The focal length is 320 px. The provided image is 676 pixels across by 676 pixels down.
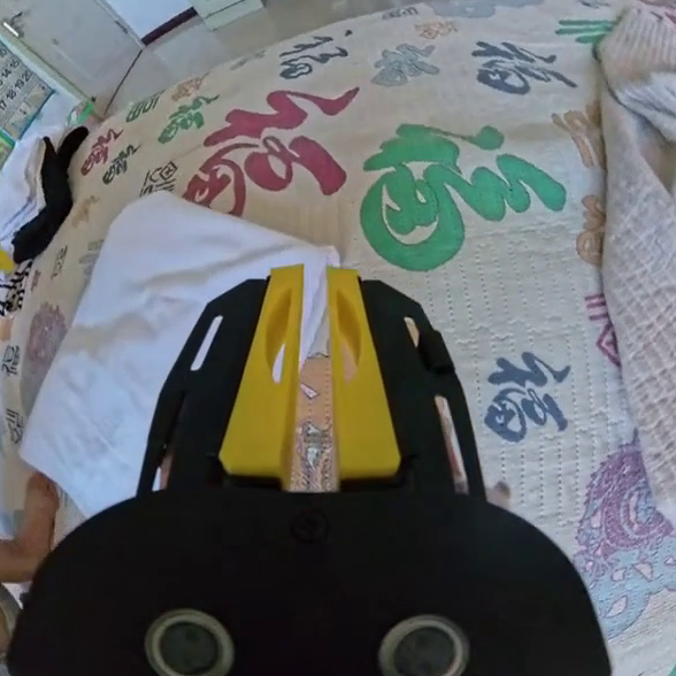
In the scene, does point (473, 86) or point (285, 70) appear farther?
point (285, 70)

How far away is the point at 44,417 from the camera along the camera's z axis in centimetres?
30.4

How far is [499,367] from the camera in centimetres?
23.2

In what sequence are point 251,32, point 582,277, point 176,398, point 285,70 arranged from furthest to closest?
point 251,32
point 285,70
point 582,277
point 176,398

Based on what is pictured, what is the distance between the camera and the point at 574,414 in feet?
0.685

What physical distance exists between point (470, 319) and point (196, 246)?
25.4cm

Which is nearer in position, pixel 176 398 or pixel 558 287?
pixel 176 398

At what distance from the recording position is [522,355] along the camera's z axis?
228 millimetres

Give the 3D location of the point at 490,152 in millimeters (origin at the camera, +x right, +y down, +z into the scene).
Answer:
(147, -166, 250)

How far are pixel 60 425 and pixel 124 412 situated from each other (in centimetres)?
12.2

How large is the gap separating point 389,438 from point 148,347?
291 mm

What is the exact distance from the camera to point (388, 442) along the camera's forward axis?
0.226ft

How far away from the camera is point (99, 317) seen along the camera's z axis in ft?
1.018

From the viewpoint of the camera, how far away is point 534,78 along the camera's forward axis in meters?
0.252

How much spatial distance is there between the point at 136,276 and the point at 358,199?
24.3 cm

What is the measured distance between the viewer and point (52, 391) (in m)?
0.307

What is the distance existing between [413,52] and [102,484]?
2.148 feet

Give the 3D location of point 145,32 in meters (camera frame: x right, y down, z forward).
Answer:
(-1.757, -2.693, 1.699)

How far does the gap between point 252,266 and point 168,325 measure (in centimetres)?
10.3

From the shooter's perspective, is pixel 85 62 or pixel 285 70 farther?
pixel 85 62

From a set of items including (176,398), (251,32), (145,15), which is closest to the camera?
(176,398)

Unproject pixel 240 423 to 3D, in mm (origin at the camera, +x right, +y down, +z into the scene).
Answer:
(-21, 20, 70)

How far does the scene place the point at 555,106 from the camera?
0.783 ft
